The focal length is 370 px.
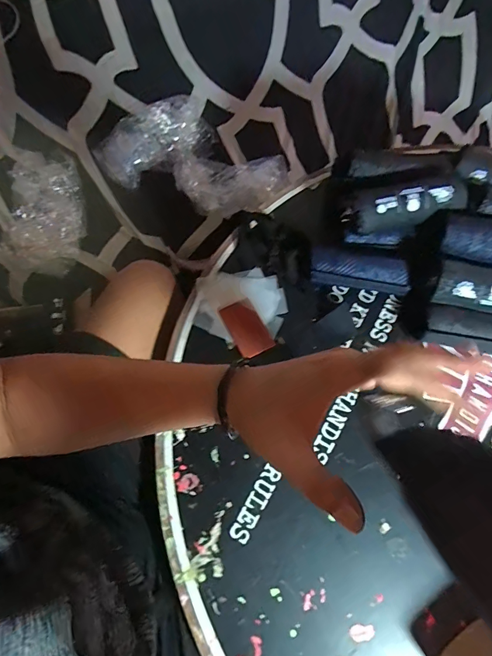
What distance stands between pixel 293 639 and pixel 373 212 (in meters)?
0.517

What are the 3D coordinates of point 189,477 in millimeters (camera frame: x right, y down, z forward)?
(-72, 188, 466)

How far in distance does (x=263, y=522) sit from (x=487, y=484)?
26.4 cm

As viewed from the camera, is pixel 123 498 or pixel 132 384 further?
pixel 123 498

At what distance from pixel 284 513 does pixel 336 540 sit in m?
0.067

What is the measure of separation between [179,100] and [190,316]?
721mm

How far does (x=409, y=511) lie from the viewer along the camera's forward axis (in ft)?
1.472

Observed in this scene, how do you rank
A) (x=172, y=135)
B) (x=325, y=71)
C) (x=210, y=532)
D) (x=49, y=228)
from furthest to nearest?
(x=325, y=71) > (x=172, y=135) > (x=49, y=228) > (x=210, y=532)

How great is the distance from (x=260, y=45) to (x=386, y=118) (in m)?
0.414

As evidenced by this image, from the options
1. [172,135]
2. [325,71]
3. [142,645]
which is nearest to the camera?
[142,645]

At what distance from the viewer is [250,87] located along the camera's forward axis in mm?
1013

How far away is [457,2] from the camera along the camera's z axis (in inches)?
42.85

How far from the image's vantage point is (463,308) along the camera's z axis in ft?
1.599

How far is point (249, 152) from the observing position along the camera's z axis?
1097 mm

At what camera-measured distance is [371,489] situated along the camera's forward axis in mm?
461

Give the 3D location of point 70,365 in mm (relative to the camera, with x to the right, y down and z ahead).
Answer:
(-148, 31, 314)

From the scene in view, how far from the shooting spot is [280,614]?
1.344 feet

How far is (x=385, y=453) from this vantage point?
47.2 cm

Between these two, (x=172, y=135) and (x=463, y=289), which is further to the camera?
(x=172, y=135)

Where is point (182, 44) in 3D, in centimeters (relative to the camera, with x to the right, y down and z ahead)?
(-15.6, -69.1, 90.2)

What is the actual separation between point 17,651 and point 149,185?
3.155ft

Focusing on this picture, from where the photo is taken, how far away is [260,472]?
467mm

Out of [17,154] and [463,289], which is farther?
[17,154]
